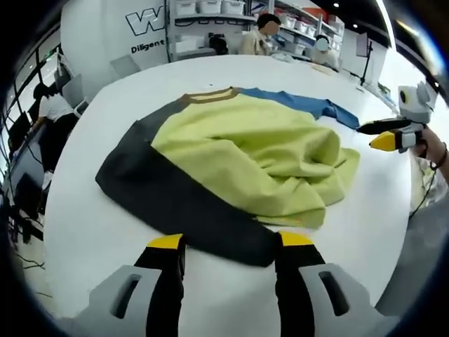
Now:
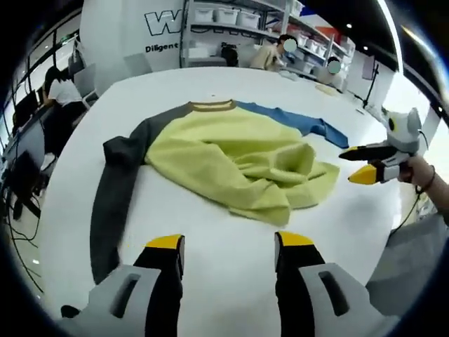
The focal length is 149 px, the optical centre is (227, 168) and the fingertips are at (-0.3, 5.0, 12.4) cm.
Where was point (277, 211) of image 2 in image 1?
[312, 214]
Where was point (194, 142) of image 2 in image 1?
[200, 140]
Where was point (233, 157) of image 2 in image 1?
[251, 154]
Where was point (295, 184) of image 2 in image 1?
[323, 177]
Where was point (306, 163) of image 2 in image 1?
[332, 152]
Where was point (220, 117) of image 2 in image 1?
[223, 107]
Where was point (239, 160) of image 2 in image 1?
[258, 157]
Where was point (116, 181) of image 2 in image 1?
[118, 195]
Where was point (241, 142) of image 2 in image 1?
[254, 134]
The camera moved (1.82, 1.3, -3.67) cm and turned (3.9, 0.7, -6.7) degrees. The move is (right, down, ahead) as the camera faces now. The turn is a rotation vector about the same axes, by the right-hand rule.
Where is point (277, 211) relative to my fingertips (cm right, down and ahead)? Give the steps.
Match in image 1: (312, 214)
Lens distortion: too large to triangulate
Estimated depth ≈ 16.4 cm
Right of the camera ≈ 5.9 cm
Down from the camera ≈ 5.1 cm
Offset = (right, down, depth) − fingertips = (5.9, 5.1, 16.4) − (-0.3, 5.0, 12.4) = (6.2, 0.1, 4.0) cm
If I closed now, would that point be between the fingertips? no
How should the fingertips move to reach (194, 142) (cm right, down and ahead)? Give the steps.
Match in image 1: (200, 140)
Lens distortion: small
Corrected for the turn = (200, 140) rotated by (-3.9, -0.7, 6.7) degrees = (201, 147)
Shift in x = 201 − 194 = 7 px, too small to triangulate
Estimated depth ≈ 22.5 cm
Right of the camera ≈ -5.2 cm
Down from the camera ≈ -4.0 cm
Offset = (right, down, depth) − fingertips = (-5.2, -4.0, 22.5) − (-0.3, 5.0, 12.4) = (-4.9, -9.0, 10.1) cm
If I closed now, would that point be between the fingertips? no
